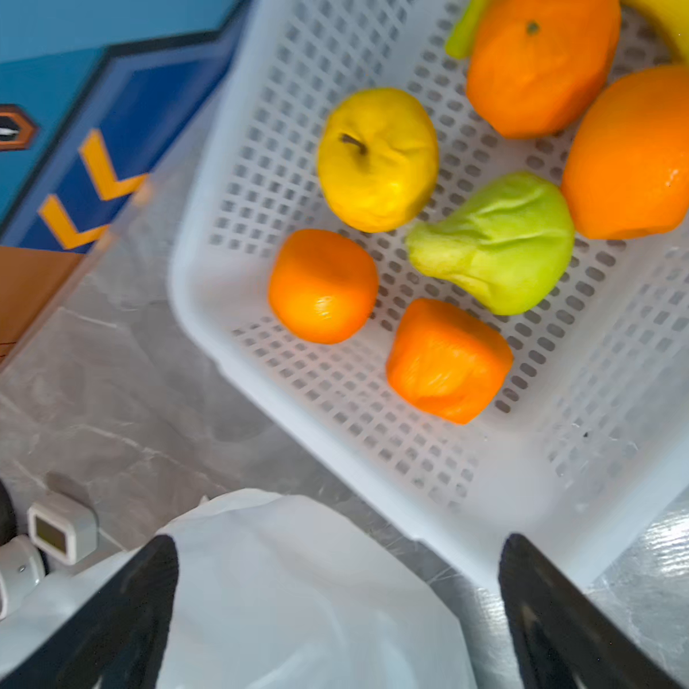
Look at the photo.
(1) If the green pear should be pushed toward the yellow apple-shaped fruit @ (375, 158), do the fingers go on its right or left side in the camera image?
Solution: Right.
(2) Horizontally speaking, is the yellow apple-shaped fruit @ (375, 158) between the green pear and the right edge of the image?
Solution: No.
